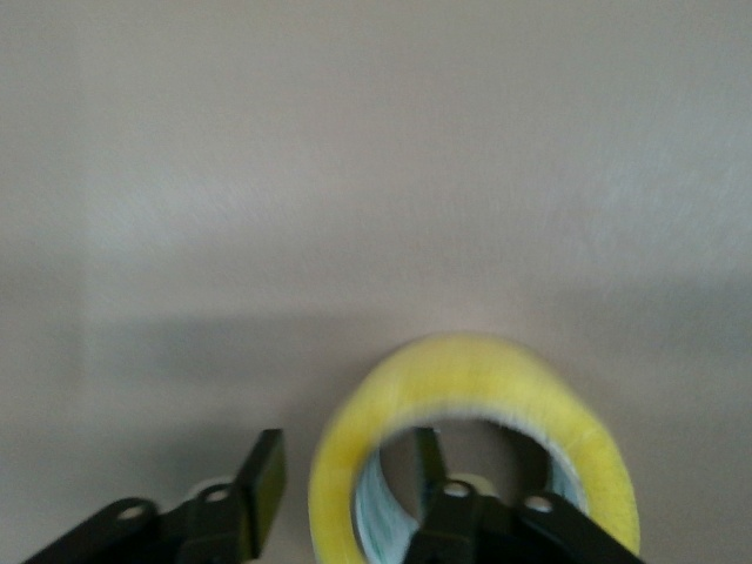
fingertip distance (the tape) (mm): 49
